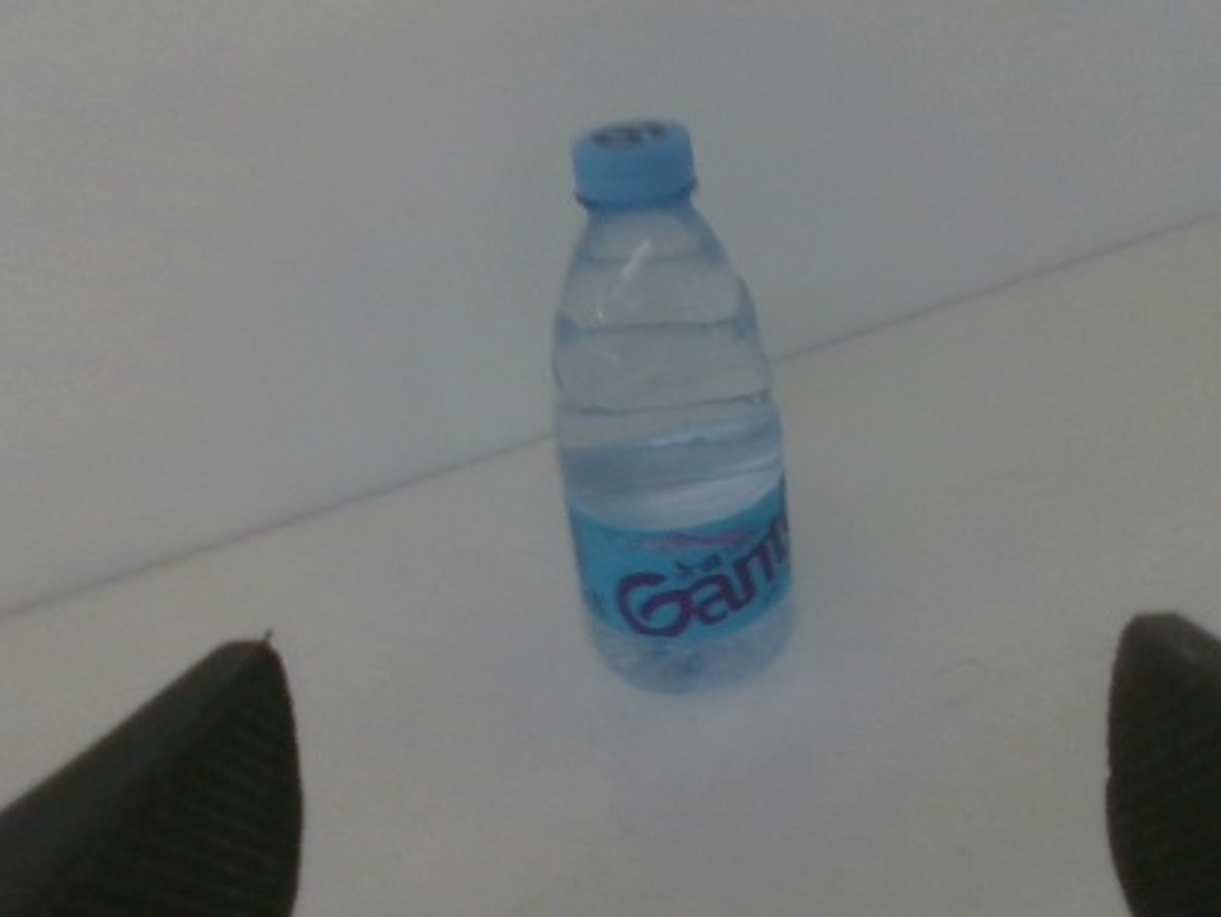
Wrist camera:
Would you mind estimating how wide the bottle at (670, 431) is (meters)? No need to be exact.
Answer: 0.06 m
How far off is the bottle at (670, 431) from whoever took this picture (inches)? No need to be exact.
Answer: 14 in
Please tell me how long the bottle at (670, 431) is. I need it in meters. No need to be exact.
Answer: 0.17 m
